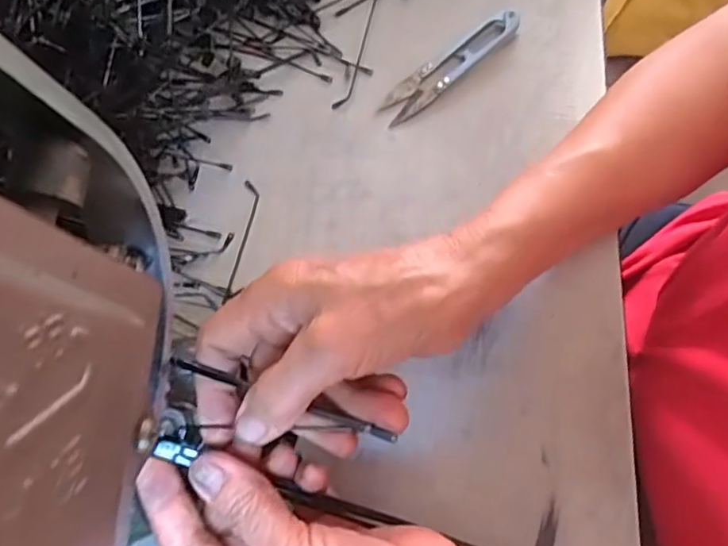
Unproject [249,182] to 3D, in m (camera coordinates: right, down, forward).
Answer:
(-0.064, -0.052, 0.356)

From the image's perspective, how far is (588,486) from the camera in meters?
0.297

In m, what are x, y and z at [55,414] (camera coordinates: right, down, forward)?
(-0.063, 0.029, 0.134)

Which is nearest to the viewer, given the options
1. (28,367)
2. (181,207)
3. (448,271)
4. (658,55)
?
(28,367)

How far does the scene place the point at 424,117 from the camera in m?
0.354

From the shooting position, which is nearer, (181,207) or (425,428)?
(425,428)

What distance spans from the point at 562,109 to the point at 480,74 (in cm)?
5.3

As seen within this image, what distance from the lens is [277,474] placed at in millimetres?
265

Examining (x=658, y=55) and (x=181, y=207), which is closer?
(x=658, y=55)

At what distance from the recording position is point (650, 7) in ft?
3.309

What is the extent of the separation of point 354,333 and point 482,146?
0.563 feet

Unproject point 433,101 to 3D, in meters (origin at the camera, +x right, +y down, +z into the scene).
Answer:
(0.042, -0.101, 0.355)

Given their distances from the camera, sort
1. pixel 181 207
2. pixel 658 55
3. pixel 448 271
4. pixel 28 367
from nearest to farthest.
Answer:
pixel 28 367 → pixel 448 271 → pixel 658 55 → pixel 181 207

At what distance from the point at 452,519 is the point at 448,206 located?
167 millimetres

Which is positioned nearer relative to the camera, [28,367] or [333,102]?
[28,367]

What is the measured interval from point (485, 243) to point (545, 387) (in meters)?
0.111

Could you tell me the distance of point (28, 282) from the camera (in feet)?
0.421

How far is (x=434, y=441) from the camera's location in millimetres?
310

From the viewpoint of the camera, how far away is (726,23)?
0.284 metres

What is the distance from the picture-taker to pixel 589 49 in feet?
1.181

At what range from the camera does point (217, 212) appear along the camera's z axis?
0.354 meters
